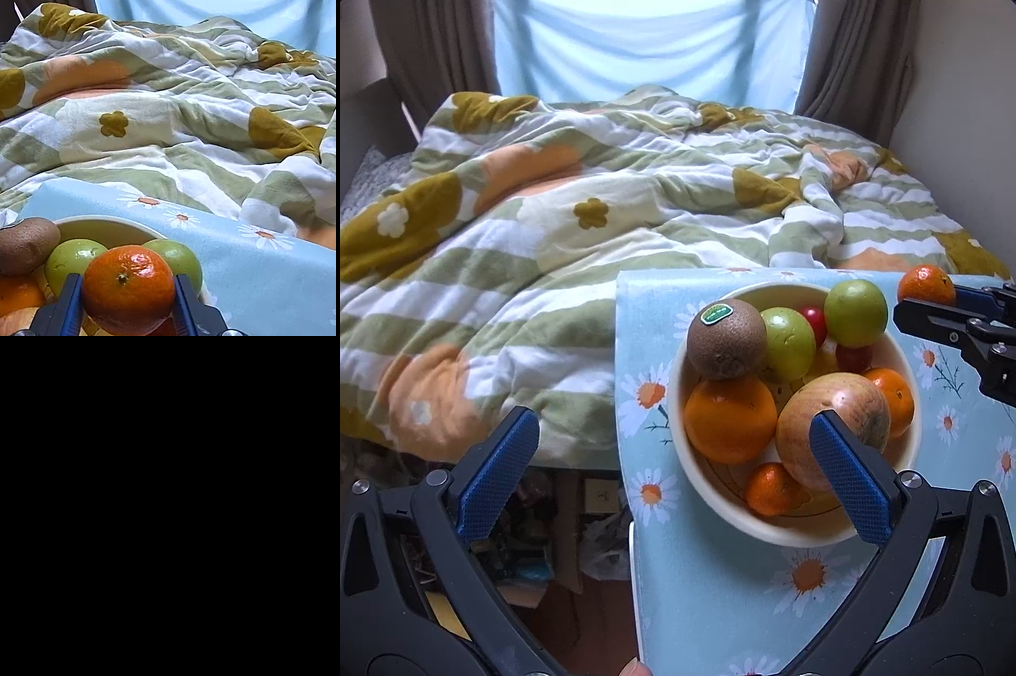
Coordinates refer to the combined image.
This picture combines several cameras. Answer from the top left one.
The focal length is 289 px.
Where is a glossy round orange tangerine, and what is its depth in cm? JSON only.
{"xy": [128, 289], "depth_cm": 10.1}
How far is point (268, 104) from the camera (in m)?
0.650
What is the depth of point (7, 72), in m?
0.681
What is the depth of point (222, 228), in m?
0.268
